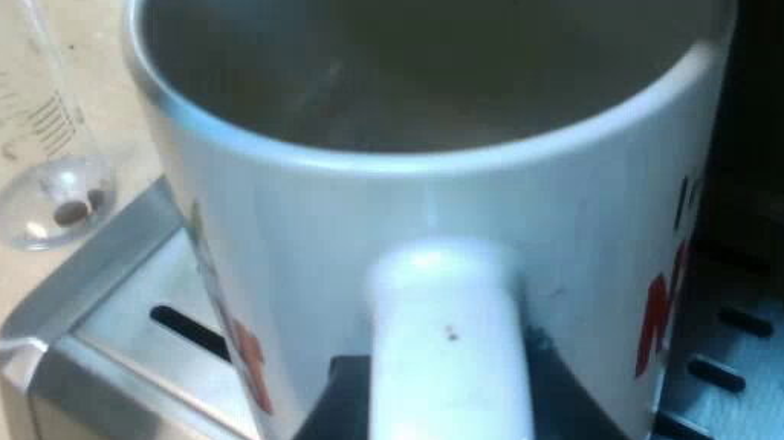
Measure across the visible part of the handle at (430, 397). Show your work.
Real size ≈ 1.5 cm
Endpoints: (372, 397), (529, 397)
Apparent size = 529 - 372 = 157 px
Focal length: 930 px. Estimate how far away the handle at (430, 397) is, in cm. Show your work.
Depth = focal length × real size / apparent size = 930 × 1.5 / 157 = 8.9 cm
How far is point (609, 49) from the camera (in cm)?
16.0
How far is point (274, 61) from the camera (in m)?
0.161
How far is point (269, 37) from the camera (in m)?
0.159
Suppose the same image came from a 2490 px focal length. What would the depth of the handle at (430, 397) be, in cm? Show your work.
Depth = focal length × real size / apparent size = 2490 × 1.5 / 157 = 23.8 cm
